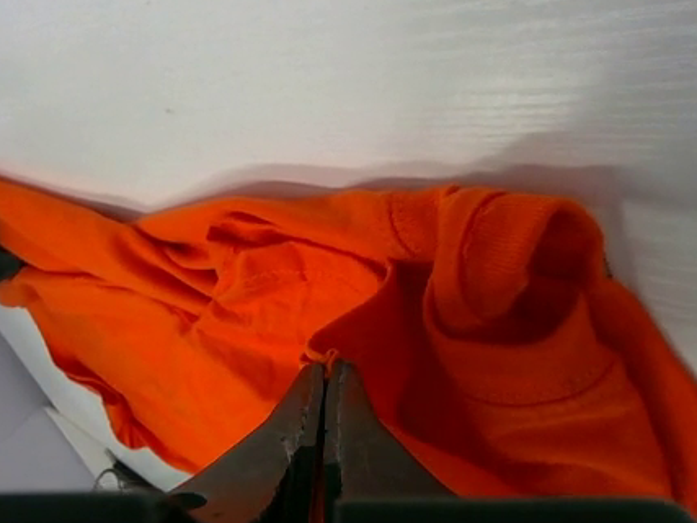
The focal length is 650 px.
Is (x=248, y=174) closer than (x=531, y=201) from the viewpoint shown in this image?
No

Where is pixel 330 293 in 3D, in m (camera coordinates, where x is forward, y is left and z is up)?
(0.216, 0.006, -0.011)

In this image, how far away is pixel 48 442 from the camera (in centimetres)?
94.7

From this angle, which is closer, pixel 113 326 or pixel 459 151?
pixel 459 151

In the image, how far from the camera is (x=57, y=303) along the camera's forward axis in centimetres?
43.5

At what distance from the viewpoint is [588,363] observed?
15.9cm

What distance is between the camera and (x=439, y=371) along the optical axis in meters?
0.179

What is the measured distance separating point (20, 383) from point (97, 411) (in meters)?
0.279

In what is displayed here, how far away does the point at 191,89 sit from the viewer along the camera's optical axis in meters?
0.230

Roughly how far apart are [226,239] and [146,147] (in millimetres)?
72

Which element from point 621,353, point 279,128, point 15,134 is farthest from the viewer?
point 15,134

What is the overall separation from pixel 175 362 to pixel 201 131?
15.7 cm

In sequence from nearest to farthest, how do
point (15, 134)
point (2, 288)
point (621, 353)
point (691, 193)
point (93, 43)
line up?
point (691, 193) → point (621, 353) → point (93, 43) → point (15, 134) → point (2, 288)

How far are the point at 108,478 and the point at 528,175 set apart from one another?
2.790 feet

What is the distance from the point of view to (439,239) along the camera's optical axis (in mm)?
162

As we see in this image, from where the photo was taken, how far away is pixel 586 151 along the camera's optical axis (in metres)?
0.143

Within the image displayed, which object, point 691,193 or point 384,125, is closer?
point 691,193

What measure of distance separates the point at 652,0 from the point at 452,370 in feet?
0.320

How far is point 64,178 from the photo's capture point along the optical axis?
361 mm

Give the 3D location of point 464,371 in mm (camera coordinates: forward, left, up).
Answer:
(170, -31, -29)

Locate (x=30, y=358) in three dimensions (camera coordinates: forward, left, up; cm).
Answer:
(79.5, 39.5, -12.1)

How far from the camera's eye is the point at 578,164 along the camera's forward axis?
14.6cm
